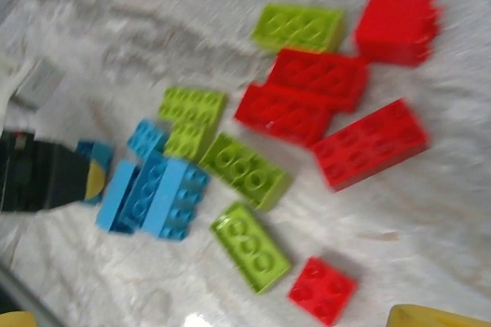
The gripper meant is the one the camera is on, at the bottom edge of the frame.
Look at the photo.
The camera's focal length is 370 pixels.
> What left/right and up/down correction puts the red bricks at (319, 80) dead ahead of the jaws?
right by 0.076 m, up by 0.032 m
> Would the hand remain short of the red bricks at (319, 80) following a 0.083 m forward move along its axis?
yes
